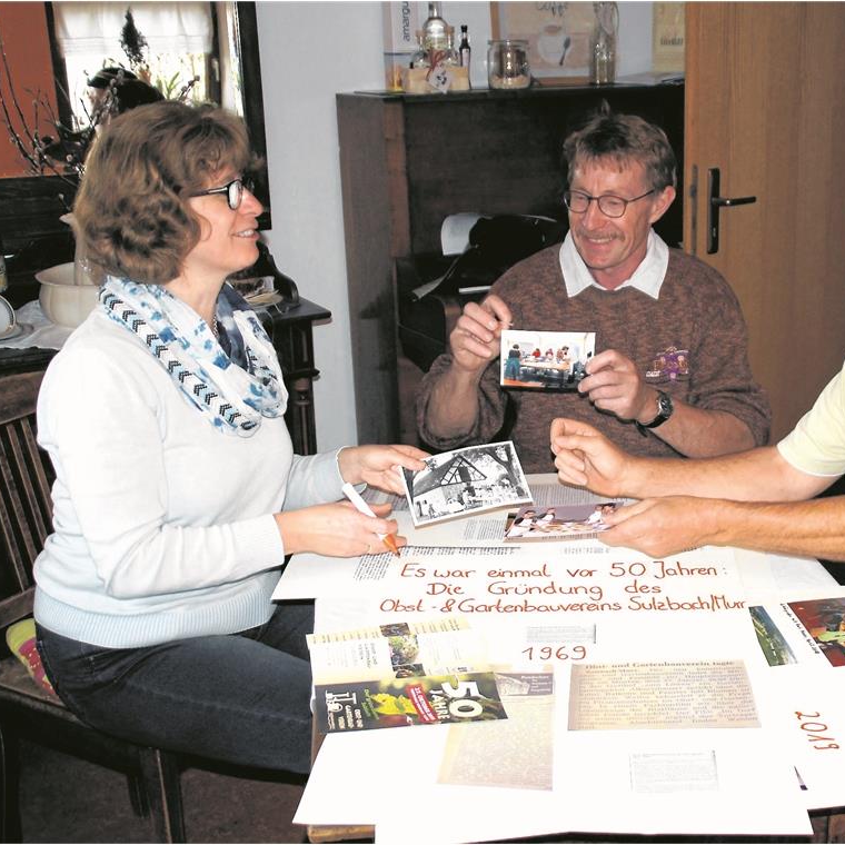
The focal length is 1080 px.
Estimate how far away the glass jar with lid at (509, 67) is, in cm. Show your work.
Endpoints: (509, 40), (509, 89)
Real size: about 16.1 cm
Size in the image = 89 - 40 = 49 px
Distance from the camera = focal length * real size / size in the image = 1080 * 16.1 / 49 = 354.9 cm
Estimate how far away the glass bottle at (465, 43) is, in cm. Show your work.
Endpoints: (465, 24), (465, 67)
Real size: about 14.0 cm
Size in the image = 67 - 24 = 43 px
Distance from the camera = focal length * real size / size in the image = 1080 * 14.0 / 43 = 351.6 cm
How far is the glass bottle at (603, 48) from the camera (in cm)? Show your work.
Endpoints: (605, 2), (602, 84)
Real size: about 28.6 cm
Size in the image = sqrt((605 - 602)^2 + (84 - 2)^2) = 82 px
Distance from the camera = focal length * real size / size in the image = 1080 * 28.6 / 82 = 376.7 cm
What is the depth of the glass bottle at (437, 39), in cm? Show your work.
Endpoints: (432, 2), (432, 68)
Real size: about 21.1 cm
Size in the image = 68 - 2 = 66 px
Distance from the camera = focal length * real size / size in the image = 1080 * 21.1 / 66 = 345.3 cm
